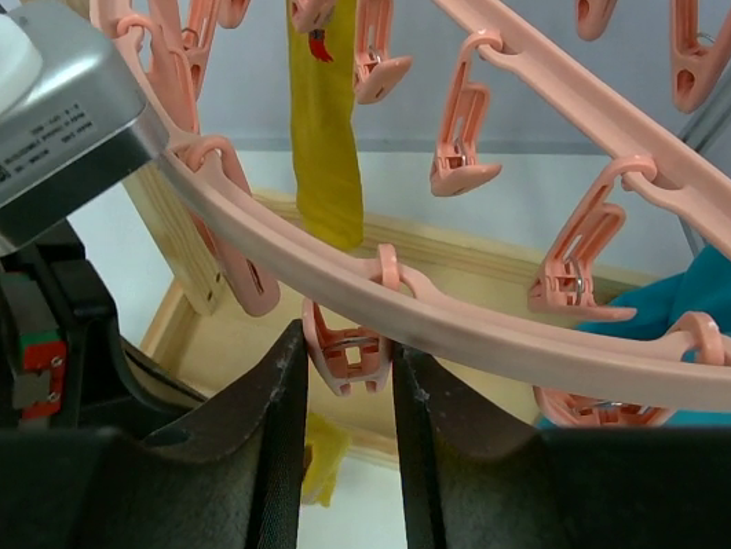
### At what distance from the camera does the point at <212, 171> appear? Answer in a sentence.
Its depth is about 13.2 cm.

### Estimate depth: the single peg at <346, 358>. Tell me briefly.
Somewhere near 13.7 cm.

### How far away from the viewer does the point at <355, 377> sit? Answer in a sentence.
The camera is 13.8 cm from the point at <355, 377>.

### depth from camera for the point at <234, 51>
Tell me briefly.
Looks like 58.8 cm.

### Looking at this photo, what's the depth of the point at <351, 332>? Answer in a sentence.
I'd say 13.6 cm.

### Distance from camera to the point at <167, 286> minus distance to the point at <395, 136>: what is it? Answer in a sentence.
I'd say -12.6 cm.

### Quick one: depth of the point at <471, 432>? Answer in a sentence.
The depth is 7.6 cm.

